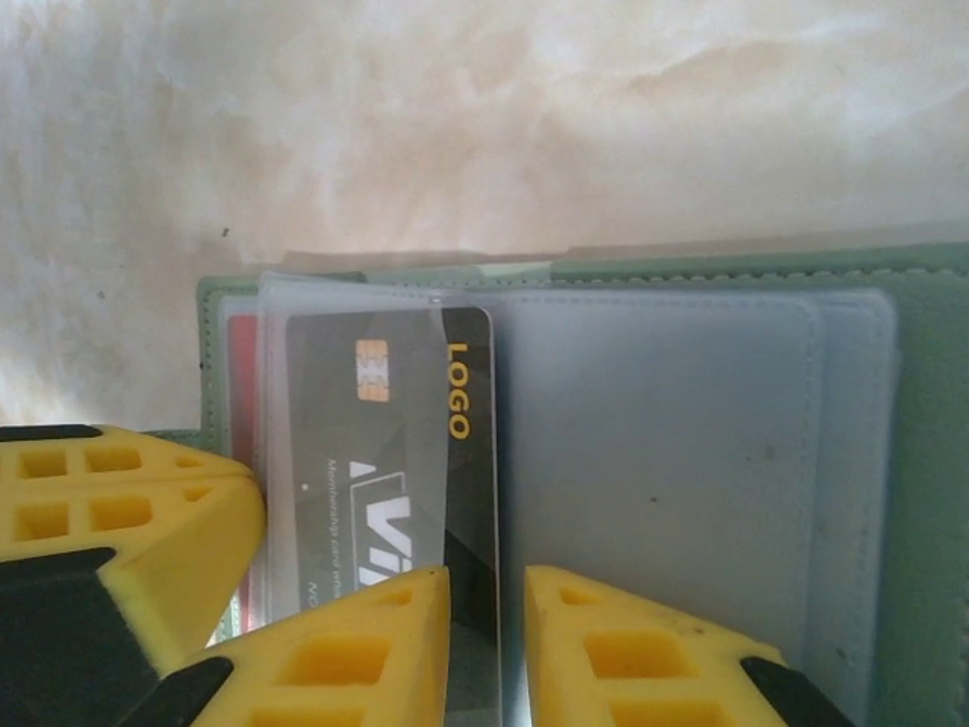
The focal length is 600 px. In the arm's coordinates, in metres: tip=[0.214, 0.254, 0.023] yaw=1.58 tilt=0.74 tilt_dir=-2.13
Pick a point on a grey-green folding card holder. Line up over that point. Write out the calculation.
Grey-green folding card holder: at (919, 674)
Where the gripper would land: (497, 590)
Error right in the picture ≈ 0.054 m
Error up in the picture ≈ 0.001 m
Picture right, in the arm's axes = (cos(yaw), sin(yaw)) = (cos(1.58), sin(1.58)) = (-0.009, 1.000)
Picture up, in the arm's axes = (-sin(yaw), cos(yaw)) = (-1.000, -0.009)
Move = error right × picture right + error up × picture up = 0.054 × (-0.009, 1.000) + 0.001 × (-1.000, -0.009) = (-0.001, 0.054) m
Target = tip + move = (0.214, 0.254) + (-0.001, 0.054) = (0.213, 0.308) m
Length of the move = √((-0.001)² + 0.054²) = 0.054 m
Lined up before moving (within 0.02 m)? 0.054 ≥ 0.02, so no
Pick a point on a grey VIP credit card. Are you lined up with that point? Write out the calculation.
Grey VIP credit card: at (391, 386)
Where the gripper would land: (497, 590)
Error right in the picture ≈ -0.024 m
Error up in the picture ≈ 0.031 m
Picture right, in the arm's axes = (cos(yaw), sin(yaw)) = (cos(1.58), sin(1.58)) = (-0.009, 1.000)
Picture up, in the arm's axes = (-sin(yaw), cos(yaw)) = (-1.000, -0.009)
Move = error right × picture right + error up × picture up = -0.024 × (-0.009, 1.000) + 0.031 × (-1.000, -0.009) = (-0.031, -0.024) m
Target = tip + move = (0.214, 0.254) + (-0.031, -0.024) = (0.183, 0.230) m
Length of the move = √((-0.031)² + (-0.024)²) = 0.039 m
Lined up (within 0.02 m)? 0.039 ≥ 0.02, so no
